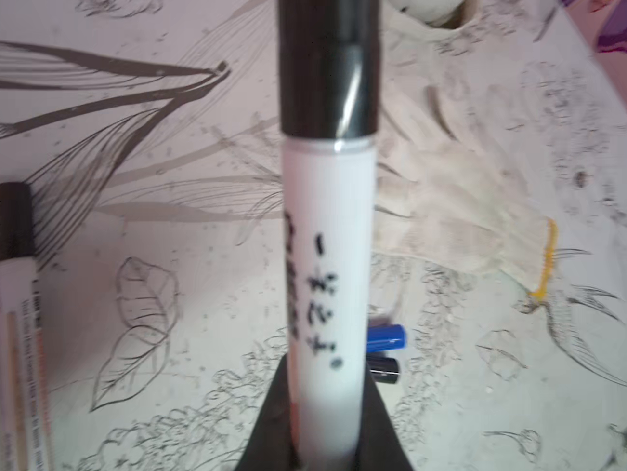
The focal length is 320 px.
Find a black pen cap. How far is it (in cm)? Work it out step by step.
Location: (14, 194)
Edge pixels: (12, 182), (16, 258)
Size in the image = √((16 − 12)² + (258 − 182)²) = 76 px
Actual size ≈ 3.4 cm
Depth = focal length × actual size / size in the image = 320 × 3.4 / 76 = 14.3 cm
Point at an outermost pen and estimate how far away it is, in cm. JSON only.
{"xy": [23, 386], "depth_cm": 14.0}
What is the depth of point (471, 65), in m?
0.326
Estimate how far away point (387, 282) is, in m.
0.226
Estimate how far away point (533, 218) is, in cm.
28.6
